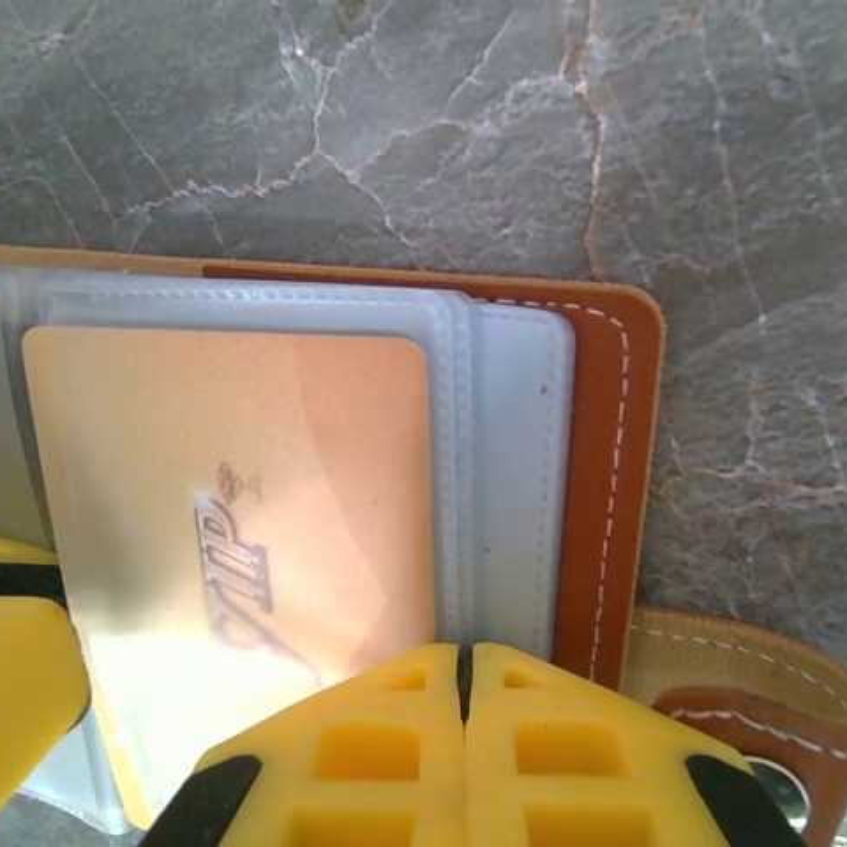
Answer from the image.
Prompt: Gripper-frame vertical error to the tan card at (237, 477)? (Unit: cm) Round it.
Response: up 3

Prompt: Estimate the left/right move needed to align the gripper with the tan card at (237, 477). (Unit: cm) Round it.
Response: left 3

